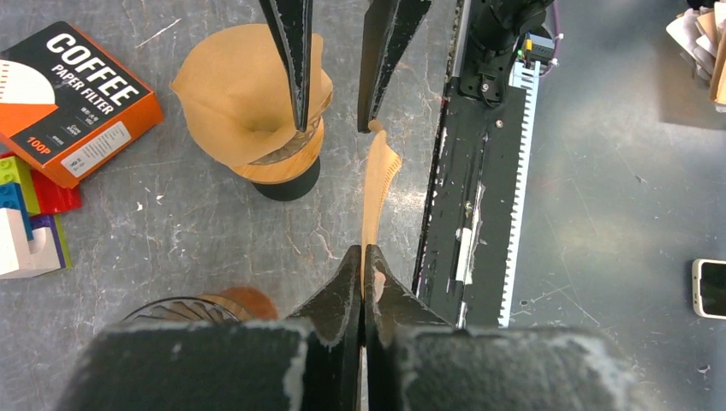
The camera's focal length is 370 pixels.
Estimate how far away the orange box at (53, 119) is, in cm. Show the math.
Physical span ≈ 14.3 cm
Endpoints: (22, 157), (108, 54)
Apparent span = √((108 - 22)² + (157 - 54)²) = 134 px
Depth = focal length · physical span / apparent span = 370 · 14.3 / 134 = 39.5 cm
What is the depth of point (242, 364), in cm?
3.1
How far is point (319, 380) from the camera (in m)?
0.042
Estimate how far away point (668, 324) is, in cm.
50.7
